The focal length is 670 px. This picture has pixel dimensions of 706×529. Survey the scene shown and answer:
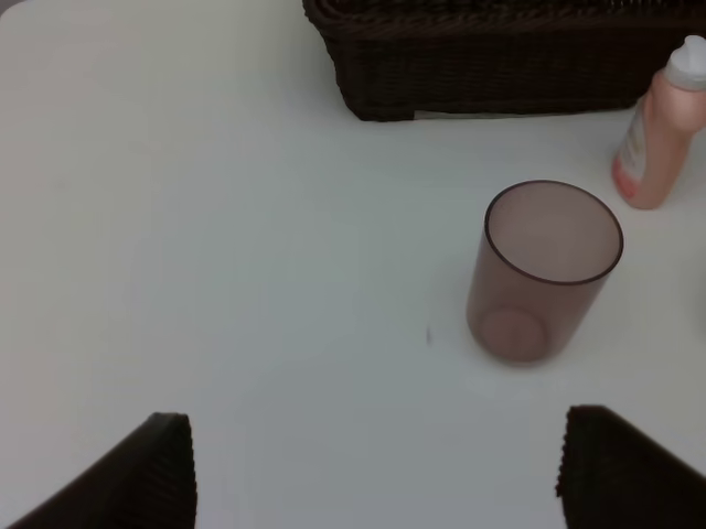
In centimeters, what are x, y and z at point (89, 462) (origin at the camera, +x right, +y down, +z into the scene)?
(-14.6, 10.5, 36.7)

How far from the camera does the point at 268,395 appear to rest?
0.391 metres

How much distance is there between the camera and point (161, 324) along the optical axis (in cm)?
41.8

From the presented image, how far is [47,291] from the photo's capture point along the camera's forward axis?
43.1 centimetres

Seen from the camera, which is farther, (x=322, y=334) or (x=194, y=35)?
(x=194, y=35)

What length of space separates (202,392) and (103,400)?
0.056m

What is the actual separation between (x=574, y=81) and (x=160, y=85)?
32.6 centimetres

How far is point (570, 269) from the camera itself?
0.371 metres

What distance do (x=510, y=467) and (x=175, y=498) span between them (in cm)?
28.9

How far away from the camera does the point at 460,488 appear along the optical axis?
0.360 m

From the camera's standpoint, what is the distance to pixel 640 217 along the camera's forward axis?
474 millimetres

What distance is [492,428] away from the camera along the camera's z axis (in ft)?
1.248

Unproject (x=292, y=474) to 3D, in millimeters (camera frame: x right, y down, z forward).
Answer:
(-36, 111, 364)

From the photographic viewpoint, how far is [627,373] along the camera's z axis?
0.402 meters

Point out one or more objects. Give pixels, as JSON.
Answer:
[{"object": "mauve cup", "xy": [543, 270]}]

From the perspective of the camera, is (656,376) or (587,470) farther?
(656,376)

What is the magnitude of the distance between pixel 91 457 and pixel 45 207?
193 mm

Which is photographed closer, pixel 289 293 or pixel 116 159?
pixel 289 293
